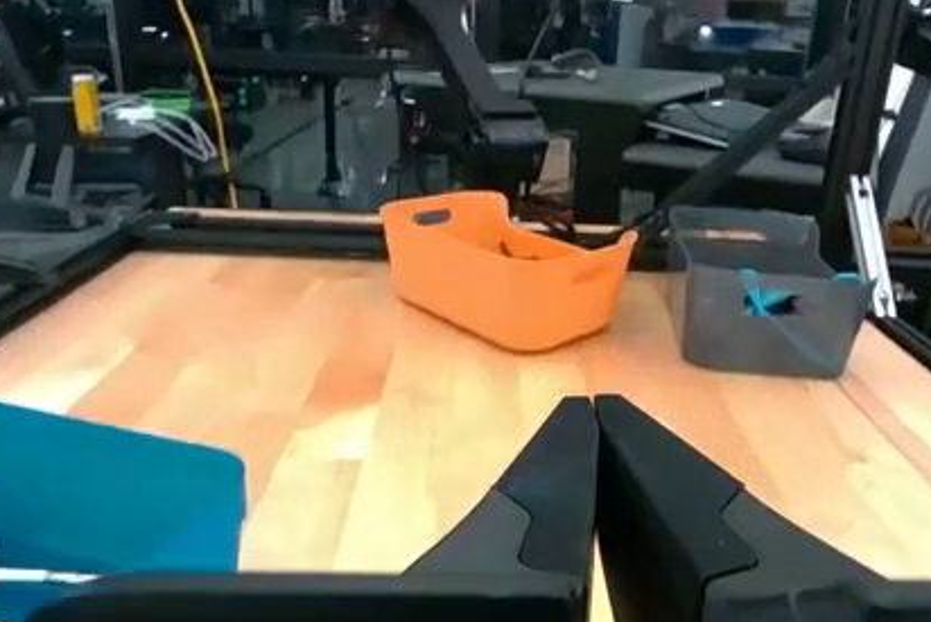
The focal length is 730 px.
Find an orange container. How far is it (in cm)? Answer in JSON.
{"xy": [516, 286], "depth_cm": 52.7}
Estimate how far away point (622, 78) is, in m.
1.262
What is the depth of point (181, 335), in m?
0.558
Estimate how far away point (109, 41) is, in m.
3.143
